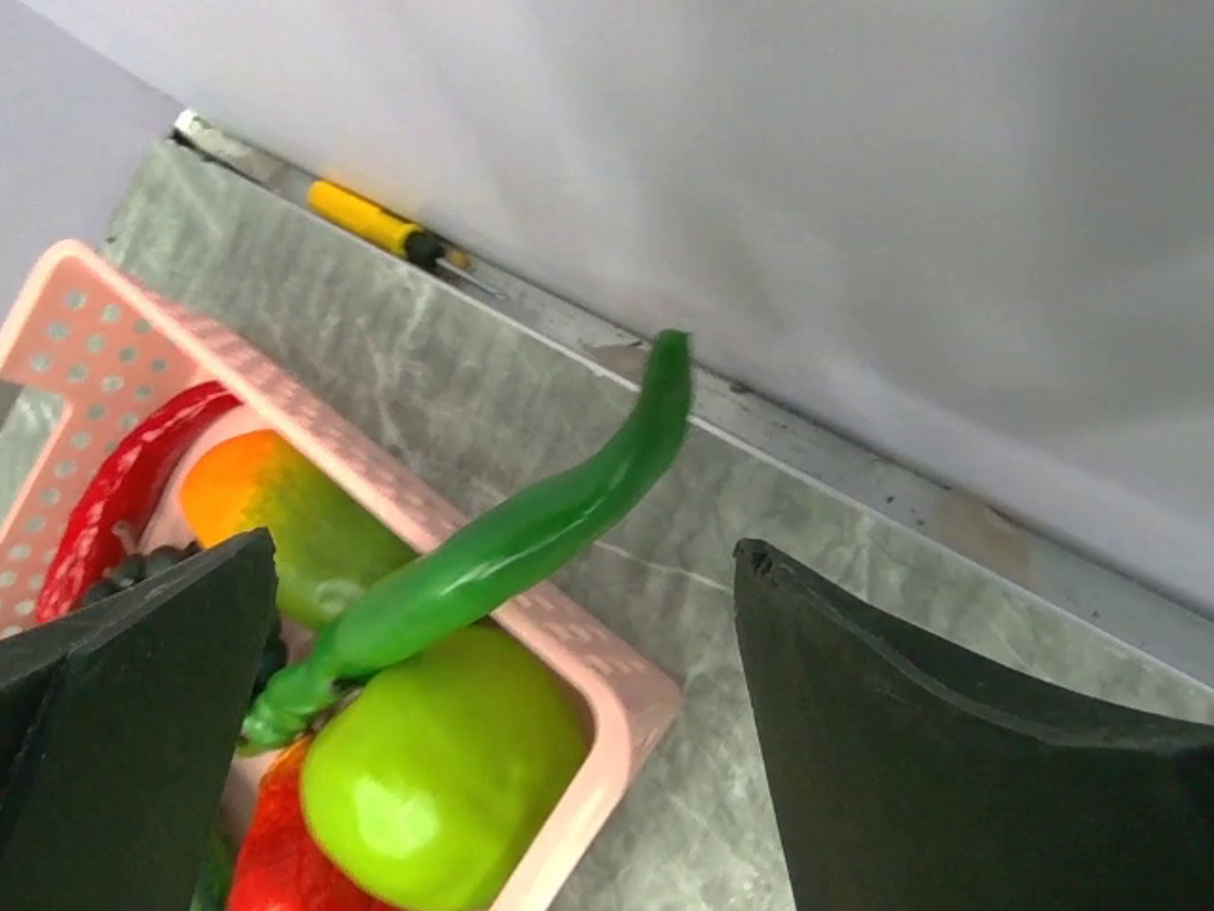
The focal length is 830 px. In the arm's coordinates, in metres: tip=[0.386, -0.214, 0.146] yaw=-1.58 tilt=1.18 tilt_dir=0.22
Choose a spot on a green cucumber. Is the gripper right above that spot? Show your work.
Green cucumber: at (547, 503)
Spot straight below the gripper: (570, 570)
Gap right in the image ≈ -0.002 m
Gap up in the image ≈ 0.014 m
Image right, in the arm's axes = (cos(yaw), sin(yaw)) = (cos(-1.58), sin(-1.58)) = (-0.009, -1.000)
Image up, in the arm's axes = (-sin(yaw), cos(yaw)) = (1.000, -0.009)
Move = gap right × image right + gap up × image up = -0.002 × (-0.009, -1.000) + 0.014 × (1.000, -0.009) = (0.014, 0.002) m
Goal = tip + move = (0.386, -0.214) + (0.014, 0.002) = (0.400, -0.212) m
Distance to move = √(0.014² + 0.002²) = 0.014 m
Lined up (within 0.02 m)? 0.014 < 0.02, so yes
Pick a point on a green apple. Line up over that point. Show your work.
Green apple: at (442, 758)
Spot straight below the gripper: (570, 570)
Gap right in the image ≈ -0.051 m
Gap up in the image ≈ -0.043 m
Image right, in the arm's axes = (cos(yaw), sin(yaw)) = (cos(-1.58), sin(-1.58)) = (-0.009, -1.000)
Image up, in the arm's axes = (-sin(yaw), cos(yaw)) = (1.000, -0.009)
Move = gap right × image right + gap up × image up = -0.051 × (-0.009, -1.000) + (-0.043) × (1.000, -0.009) = (-0.043, 0.051) m
Goal = tip + move = (0.386, -0.214) + (-0.043, 0.051) = (0.343, -0.163) m
Distance to move = √((-0.043)² + 0.051²) = 0.067 m
Lined up before moving (within 0.02 m)? 0.067 ≥ 0.02, so no
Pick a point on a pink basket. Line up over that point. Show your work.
Pink basket: at (35, 342)
Spot straight below the gripper: (570, 570)
Gap right in the image ≈ -0.240 m
Gap up in the image ≈ 0.102 m
Image right, in the arm's axes = (cos(yaw), sin(yaw)) = (cos(-1.58), sin(-1.58)) = (-0.009, -1.000)
Image up, in the arm's axes = (-sin(yaw), cos(yaw)) = (1.000, -0.009)
Move = gap right × image right + gap up × image up = -0.240 × (-0.009, -1.000) + 0.102 × (1.000, -0.009) = (0.104, 0.239) m
Goal = tip + move = (0.386, -0.214) + (0.104, 0.239) = (0.490, 0.025) m
Distance to move = √(0.104² + 0.239²) = 0.261 m
Lined up before moving (within 0.02 m)? 0.261 ≥ 0.02, so no
